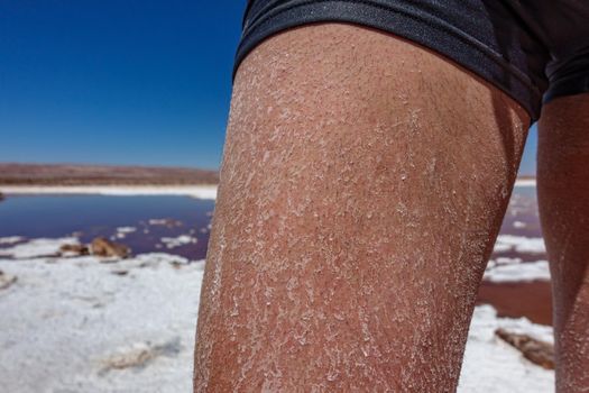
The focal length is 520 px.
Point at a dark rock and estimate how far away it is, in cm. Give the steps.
Location: (530, 348)
Endpoints: (495, 330), (553, 360)
Apparent span = sqrt((553 - 495)^2 + (360 - 330)^2) = 65 px
Actual span ≈ 35.0 cm
Distance from the camera = focal length * actual span / apparent span = 520 * 35.0 / 65 = 280.0 cm
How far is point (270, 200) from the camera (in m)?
1.164
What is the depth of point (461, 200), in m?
1.198
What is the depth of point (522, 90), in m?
1.230
